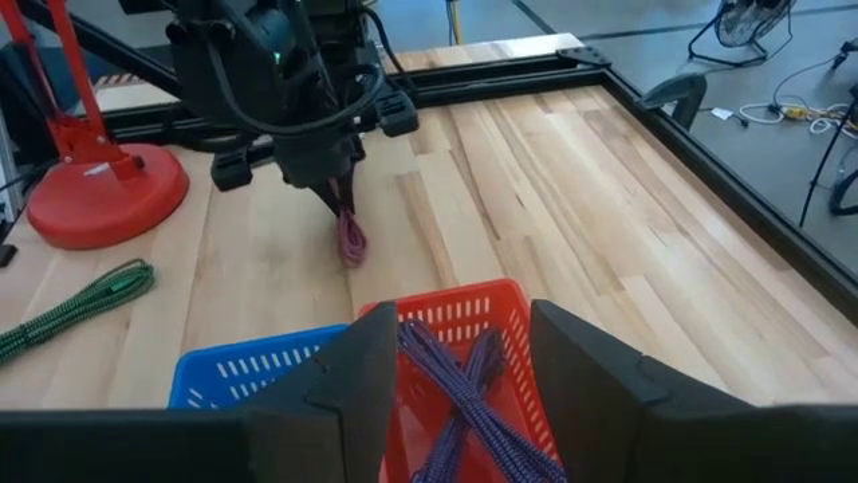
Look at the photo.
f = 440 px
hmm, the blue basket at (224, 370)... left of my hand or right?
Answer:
left
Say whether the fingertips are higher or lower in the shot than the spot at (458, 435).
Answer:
higher
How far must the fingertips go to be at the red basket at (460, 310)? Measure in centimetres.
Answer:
20.8 cm
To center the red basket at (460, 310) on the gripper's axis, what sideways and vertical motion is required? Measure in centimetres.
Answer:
1.5 cm to the right, 9.9 cm down
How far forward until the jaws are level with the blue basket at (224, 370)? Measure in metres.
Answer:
0.142 m
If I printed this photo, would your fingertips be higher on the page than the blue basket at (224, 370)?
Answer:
yes
